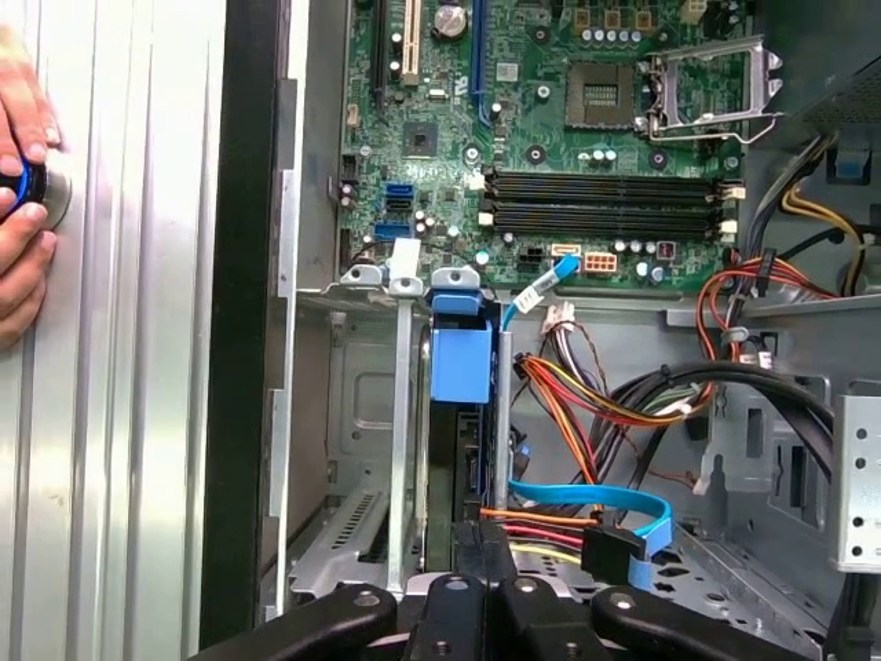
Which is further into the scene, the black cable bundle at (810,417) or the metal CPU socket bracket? the metal CPU socket bracket
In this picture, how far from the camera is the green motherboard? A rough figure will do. about 13 inches
